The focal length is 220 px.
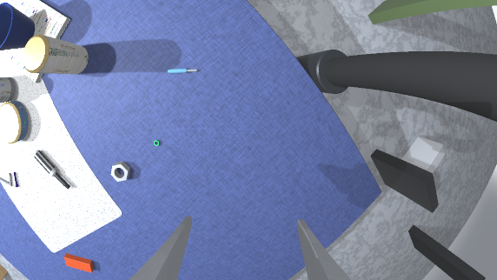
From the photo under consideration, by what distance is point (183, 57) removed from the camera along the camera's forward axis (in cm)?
35.6

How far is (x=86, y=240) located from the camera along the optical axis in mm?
387

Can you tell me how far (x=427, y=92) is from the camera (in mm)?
179

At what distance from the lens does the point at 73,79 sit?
1.027 feet

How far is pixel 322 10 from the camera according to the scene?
103.1 cm

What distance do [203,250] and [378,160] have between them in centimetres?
123.5

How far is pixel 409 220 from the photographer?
5.543ft

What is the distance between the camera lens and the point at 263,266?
1.675ft

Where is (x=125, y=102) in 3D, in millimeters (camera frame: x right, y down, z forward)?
(-217, -66, 350)

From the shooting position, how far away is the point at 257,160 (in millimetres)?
433

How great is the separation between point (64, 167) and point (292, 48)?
3.466 ft

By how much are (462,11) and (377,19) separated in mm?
1677

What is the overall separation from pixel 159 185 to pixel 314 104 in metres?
0.343

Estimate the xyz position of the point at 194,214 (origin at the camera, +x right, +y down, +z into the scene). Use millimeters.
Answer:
(-111, 151, 431)

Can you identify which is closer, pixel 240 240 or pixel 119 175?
pixel 119 175

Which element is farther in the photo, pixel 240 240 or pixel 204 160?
pixel 240 240

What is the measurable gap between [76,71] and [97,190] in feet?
0.764

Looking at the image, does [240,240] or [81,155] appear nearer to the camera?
[81,155]

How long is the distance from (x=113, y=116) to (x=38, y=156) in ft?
0.642

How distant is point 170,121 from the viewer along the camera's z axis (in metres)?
0.377

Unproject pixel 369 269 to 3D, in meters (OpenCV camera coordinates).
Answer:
(1.182, 1.262, 1.718)
